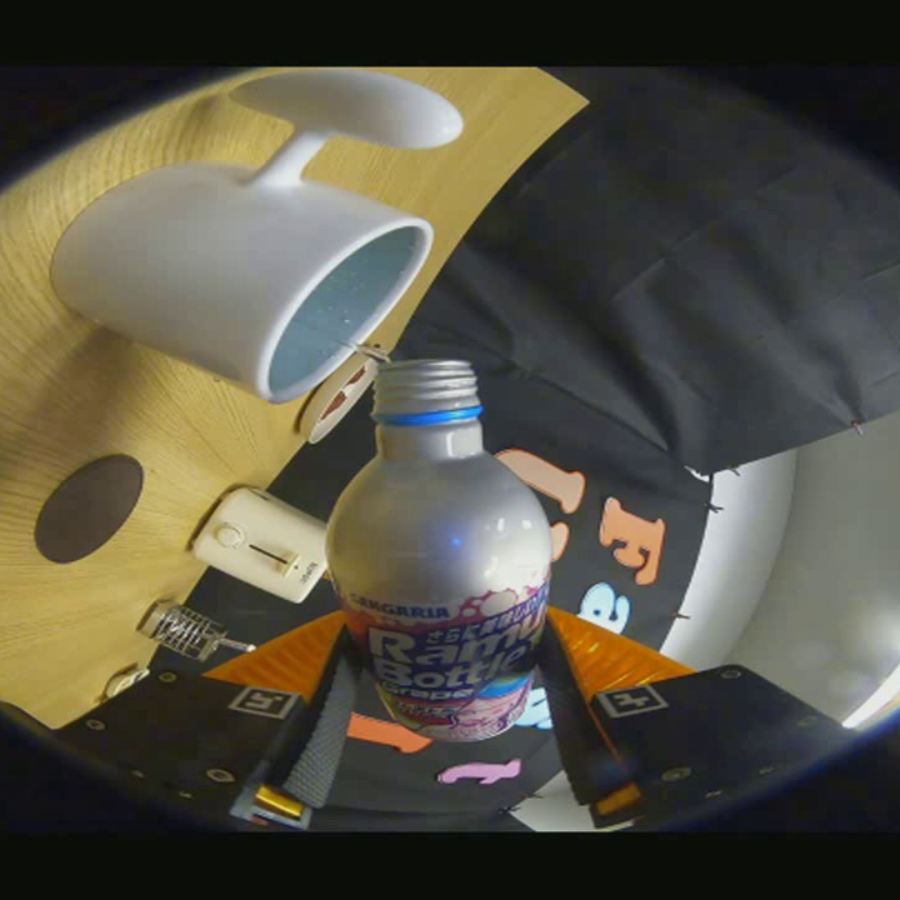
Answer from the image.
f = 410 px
- would the silver bottle be more than 0.1 meters across
- nope
